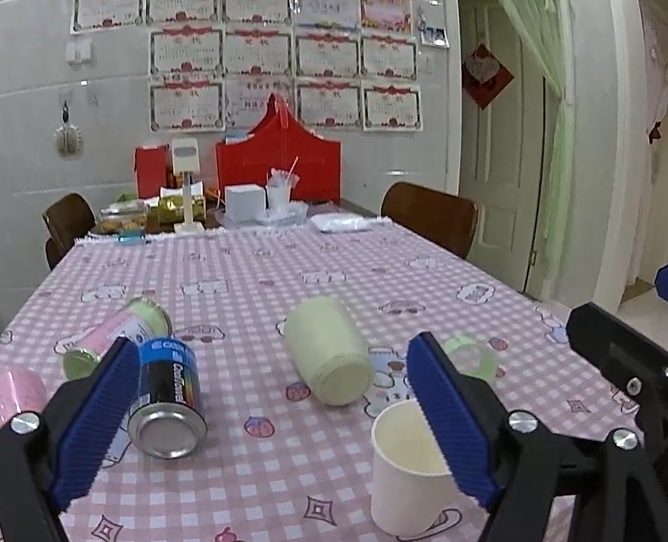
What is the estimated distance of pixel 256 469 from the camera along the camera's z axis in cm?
29.7

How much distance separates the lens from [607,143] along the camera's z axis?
5.785ft

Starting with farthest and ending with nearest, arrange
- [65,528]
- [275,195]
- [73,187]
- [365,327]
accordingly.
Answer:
[73,187] → [275,195] → [365,327] → [65,528]

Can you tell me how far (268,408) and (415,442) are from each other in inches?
6.36

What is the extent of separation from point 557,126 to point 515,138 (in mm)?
313

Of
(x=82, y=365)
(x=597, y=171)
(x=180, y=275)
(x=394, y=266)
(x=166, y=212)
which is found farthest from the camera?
(x=597, y=171)

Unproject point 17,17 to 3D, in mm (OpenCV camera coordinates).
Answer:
(-1116, -911, 883)

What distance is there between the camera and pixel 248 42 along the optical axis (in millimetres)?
1245

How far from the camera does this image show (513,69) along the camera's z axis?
79.69 inches

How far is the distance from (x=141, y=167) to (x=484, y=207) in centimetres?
207.3

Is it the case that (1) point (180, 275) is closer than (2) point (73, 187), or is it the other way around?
(1) point (180, 275)

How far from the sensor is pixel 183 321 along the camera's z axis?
52.2 centimetres

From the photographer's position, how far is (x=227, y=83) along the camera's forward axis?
1.273 meters

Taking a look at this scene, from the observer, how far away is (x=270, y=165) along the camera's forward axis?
1.229 metres

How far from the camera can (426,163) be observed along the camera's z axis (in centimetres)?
165.7

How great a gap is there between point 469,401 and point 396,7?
171.1cm

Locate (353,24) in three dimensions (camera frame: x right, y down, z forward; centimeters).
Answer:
(10.7, -94.8, 134.9)

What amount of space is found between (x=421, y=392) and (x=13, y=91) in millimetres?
1602

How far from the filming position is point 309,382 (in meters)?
0.365

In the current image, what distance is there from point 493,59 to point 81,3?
2.231 metres

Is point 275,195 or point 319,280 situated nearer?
point 319,280

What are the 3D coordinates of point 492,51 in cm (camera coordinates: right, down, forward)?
(103.3, -130.4, 206.6)

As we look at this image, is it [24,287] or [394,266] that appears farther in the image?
[24,287]
